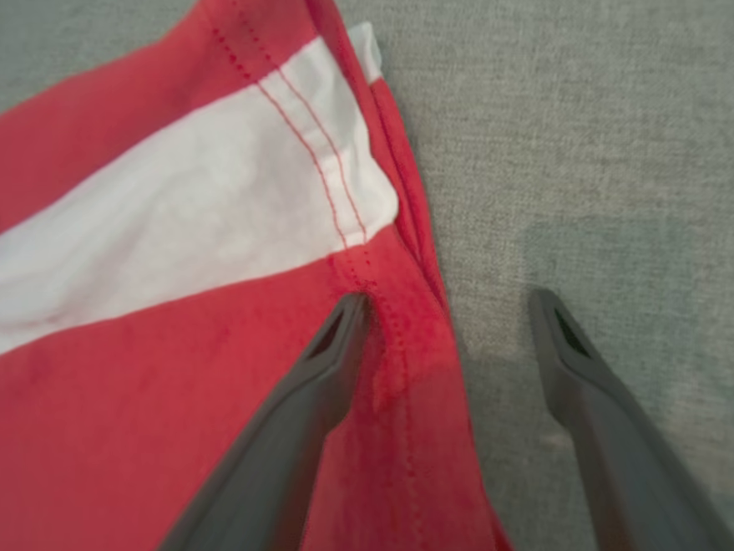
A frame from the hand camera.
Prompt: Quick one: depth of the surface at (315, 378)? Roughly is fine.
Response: 8 cm

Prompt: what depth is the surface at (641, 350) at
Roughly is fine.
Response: 8 cm

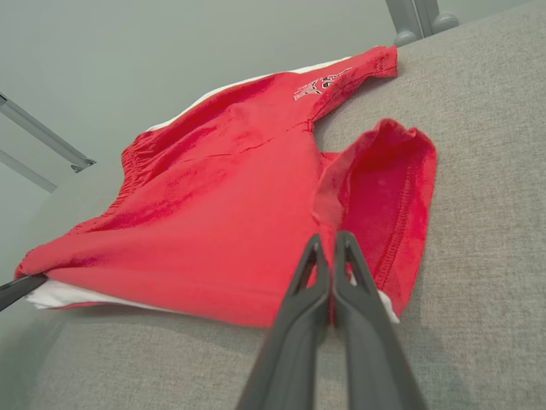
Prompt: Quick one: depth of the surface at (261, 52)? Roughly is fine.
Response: 67 cm

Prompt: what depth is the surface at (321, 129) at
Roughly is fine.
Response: 28 cm

